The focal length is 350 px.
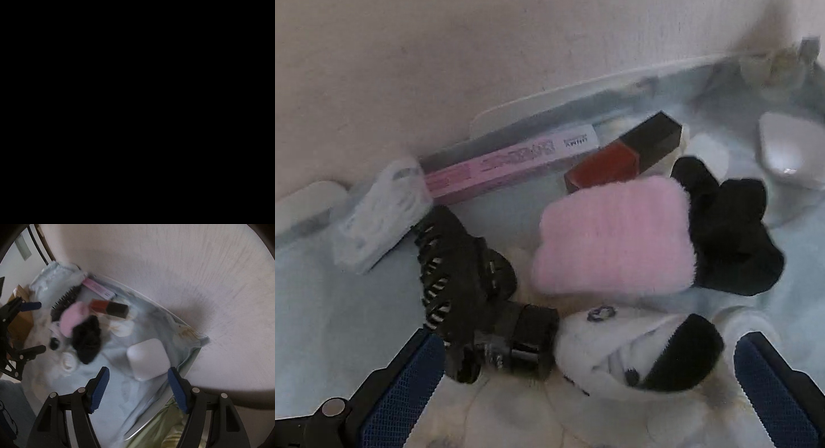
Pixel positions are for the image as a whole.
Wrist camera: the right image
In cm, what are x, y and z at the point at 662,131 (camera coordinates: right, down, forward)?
(7.0, -6.1, 21.1)

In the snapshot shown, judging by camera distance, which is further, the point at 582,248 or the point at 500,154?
the point at 500,154

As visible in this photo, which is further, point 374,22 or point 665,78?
point 665,78

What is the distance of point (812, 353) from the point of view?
0.455 ft

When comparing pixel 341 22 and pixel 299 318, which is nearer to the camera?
pixel 341 22

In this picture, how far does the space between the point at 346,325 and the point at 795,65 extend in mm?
379

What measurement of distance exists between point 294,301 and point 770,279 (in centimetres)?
31.9

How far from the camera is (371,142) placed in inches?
8.51

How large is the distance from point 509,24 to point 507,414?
0.227 metres

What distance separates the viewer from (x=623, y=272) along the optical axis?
15.5 cm

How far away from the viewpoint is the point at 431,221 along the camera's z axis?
208mm

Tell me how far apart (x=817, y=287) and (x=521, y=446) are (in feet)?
0.647

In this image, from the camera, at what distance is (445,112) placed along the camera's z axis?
8.45 inches

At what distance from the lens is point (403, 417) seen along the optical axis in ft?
0.263

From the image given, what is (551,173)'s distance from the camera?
230 mm

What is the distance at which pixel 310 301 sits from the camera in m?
0.211

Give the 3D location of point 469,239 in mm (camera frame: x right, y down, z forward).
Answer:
(-46, 8, 194)
